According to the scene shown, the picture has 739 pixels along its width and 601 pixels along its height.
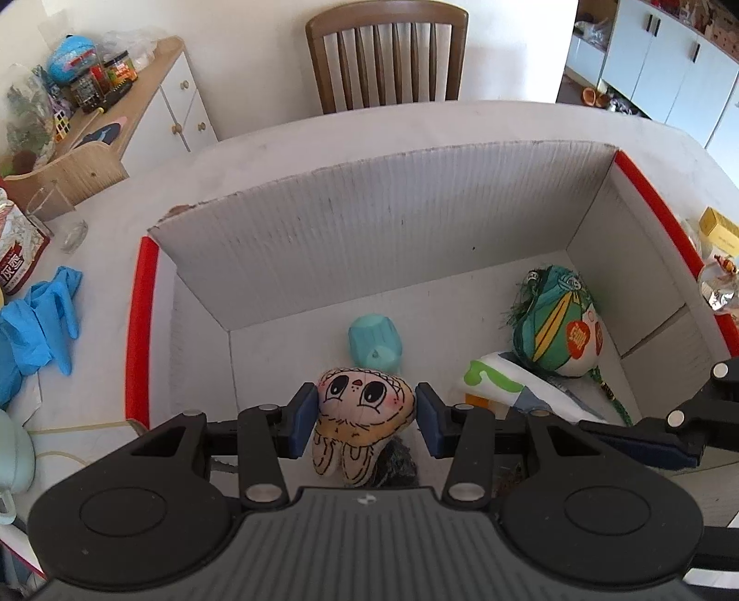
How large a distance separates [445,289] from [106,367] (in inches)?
10.97

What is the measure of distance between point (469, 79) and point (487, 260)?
42.65 inches

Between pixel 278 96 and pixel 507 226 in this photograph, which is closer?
pixel 507 226

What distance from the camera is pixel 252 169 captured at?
1.058 feet

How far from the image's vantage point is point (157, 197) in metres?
0.319

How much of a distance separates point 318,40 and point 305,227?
0.799 m

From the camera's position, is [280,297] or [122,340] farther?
[122,340]

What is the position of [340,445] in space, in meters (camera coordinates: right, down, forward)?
(-0.011, 0.060, 0.143)

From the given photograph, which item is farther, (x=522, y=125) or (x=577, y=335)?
(x=522, y=125)

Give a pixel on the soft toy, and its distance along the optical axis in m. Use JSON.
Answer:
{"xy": [363, 408], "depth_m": 0.144}

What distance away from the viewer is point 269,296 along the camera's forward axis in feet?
0.691

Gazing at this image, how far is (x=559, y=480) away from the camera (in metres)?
0.056

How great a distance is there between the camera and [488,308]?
0.229 m

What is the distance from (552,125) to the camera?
0.344m

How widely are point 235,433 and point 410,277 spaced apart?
0.167 m

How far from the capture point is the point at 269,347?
225 mm

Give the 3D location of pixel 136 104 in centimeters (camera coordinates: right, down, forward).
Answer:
(-40.5, -35.9, 43.3)

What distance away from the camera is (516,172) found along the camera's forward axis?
16.9 cm

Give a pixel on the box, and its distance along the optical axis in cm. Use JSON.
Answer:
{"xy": [388, 222], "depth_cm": 18.4}
